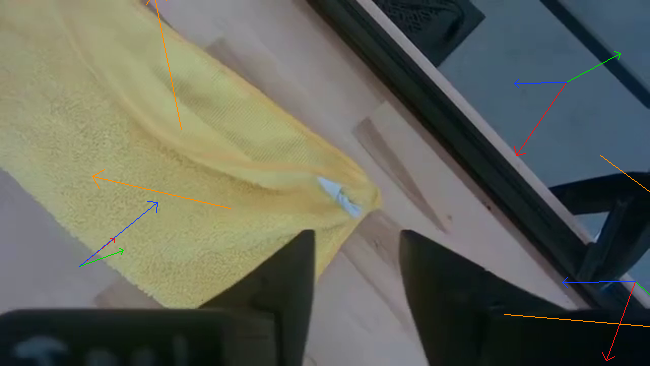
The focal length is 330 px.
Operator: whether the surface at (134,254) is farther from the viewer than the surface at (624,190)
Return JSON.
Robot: {"result": false}
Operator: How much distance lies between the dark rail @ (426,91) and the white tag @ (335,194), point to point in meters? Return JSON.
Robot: {"result_m": 0.104}
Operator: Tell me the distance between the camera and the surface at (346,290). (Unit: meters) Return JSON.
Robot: {"result_m": 0.224}
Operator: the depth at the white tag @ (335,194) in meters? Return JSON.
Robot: {"result_m": 0.222}
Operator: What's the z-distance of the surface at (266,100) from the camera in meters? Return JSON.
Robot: {"result_m": 0.240}
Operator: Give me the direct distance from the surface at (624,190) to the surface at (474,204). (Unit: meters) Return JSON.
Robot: {"result_m": 0.110}
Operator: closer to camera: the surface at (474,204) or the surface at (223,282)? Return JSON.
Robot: {"result": "surface at (223,282)"}
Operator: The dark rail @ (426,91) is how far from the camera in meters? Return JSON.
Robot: {"result_m": 0.245}
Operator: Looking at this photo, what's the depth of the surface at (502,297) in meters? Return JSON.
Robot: {"result_m": 0.062}
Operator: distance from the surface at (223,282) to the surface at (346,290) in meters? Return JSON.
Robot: {"result_m": 0.082}
